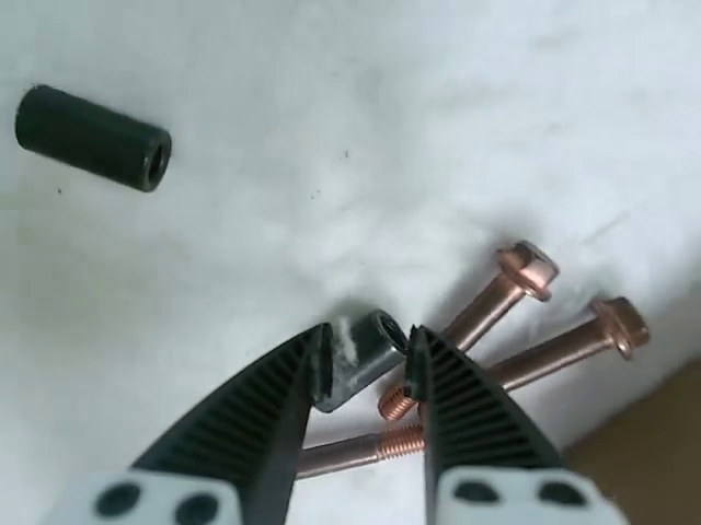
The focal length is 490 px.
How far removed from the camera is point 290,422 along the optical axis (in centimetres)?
10.3

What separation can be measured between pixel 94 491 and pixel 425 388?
64 mm

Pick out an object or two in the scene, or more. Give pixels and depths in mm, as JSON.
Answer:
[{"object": "black sleeve", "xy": [358, 370], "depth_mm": 161}]

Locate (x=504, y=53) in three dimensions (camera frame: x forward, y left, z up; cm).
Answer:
(13.4, -3.9, 5.7)

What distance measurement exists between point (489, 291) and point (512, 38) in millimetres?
73

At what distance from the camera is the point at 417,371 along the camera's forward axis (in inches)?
4.48

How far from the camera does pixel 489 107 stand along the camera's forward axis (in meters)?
0.139

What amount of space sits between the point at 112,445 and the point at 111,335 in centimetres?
4.9

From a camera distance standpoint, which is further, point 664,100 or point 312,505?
point 312,505

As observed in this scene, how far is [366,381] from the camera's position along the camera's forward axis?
16.3cm

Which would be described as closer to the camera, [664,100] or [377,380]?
[664,100]

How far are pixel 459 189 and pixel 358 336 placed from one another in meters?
0.057

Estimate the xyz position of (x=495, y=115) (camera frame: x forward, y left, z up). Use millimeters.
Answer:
(140, -38, 42)

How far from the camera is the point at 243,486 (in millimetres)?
80

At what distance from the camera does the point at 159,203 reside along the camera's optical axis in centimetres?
15.3

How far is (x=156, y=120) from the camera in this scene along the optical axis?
0.469 feet

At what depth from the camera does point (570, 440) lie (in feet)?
0.581
